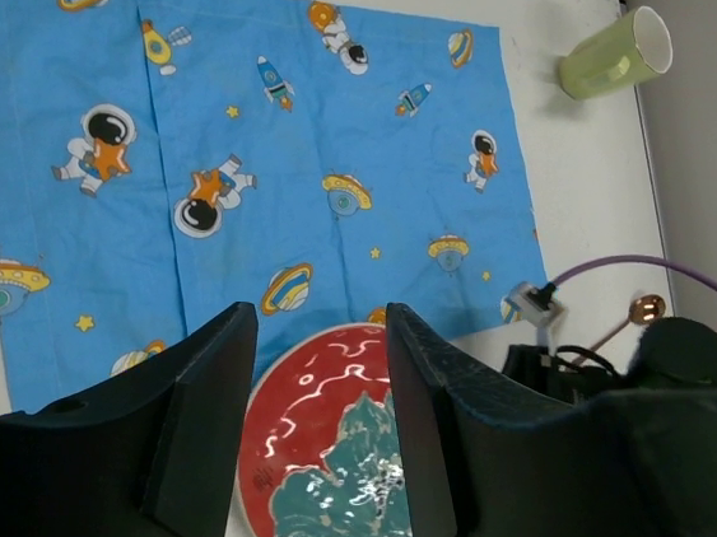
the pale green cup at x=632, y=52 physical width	7.6 centimeters
